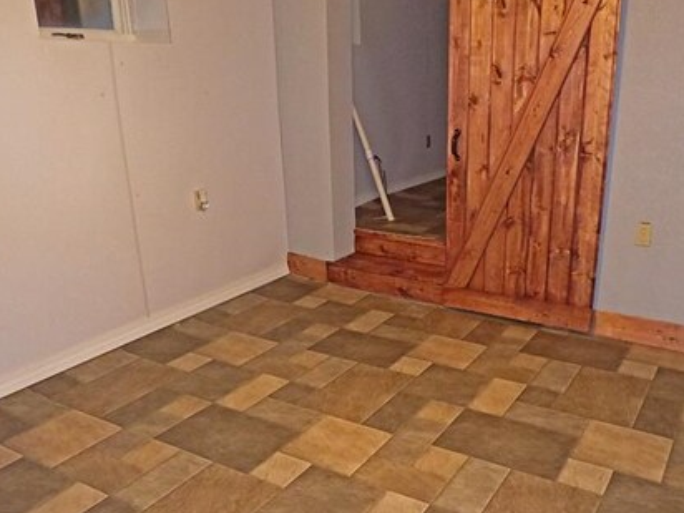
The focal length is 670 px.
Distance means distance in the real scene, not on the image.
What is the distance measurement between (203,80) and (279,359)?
163 cm

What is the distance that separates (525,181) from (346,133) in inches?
51.8

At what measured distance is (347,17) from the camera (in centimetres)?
422

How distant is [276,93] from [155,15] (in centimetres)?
93

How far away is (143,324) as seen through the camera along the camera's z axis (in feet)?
12.3

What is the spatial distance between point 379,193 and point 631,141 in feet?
8.24

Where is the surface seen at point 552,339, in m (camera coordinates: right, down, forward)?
(1.12, 0.44, 3.47)

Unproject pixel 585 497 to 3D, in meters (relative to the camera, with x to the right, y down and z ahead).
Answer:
(0.84, 0.83, 2.21)

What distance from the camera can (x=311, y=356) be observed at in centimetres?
342

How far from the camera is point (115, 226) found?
353 cm

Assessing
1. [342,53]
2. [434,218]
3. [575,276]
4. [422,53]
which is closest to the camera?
[575,276]

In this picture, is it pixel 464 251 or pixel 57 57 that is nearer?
pixel 57 57

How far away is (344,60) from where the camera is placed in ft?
14.0

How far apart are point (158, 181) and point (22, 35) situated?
956 mm

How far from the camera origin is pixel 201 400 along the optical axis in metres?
3.02

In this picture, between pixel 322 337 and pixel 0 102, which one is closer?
pixel 0 102

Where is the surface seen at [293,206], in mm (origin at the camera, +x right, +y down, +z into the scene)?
(-317, -328, 4539)

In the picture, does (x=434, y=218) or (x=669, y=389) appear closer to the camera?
(x=669, y=389)

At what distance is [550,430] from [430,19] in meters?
4.47

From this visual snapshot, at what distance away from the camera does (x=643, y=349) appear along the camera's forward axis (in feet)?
10.9

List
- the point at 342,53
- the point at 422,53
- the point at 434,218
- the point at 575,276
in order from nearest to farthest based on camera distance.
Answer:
the point at 575,276 < the point at 342,53 < the point at 434,218 < the point at 422,53

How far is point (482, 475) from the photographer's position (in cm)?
237

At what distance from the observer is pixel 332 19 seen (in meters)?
4.08
